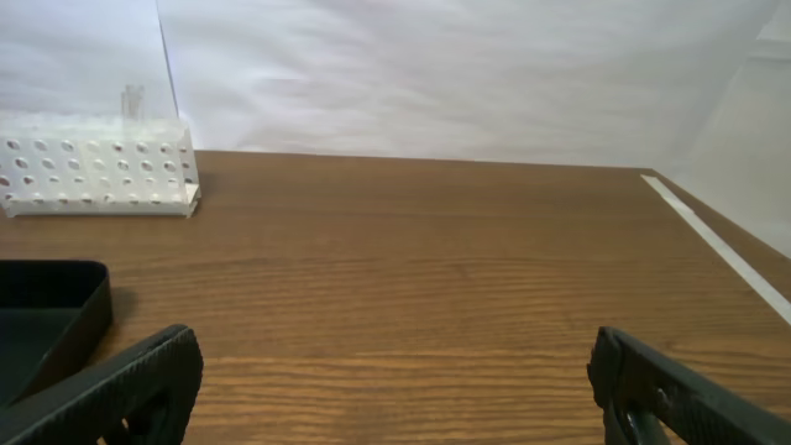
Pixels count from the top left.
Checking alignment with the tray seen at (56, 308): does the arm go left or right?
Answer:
left
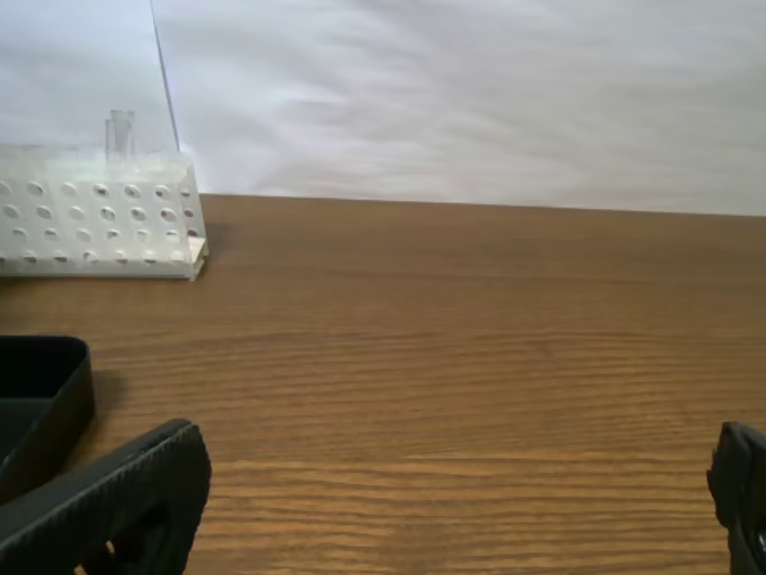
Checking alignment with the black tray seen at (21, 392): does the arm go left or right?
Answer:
left
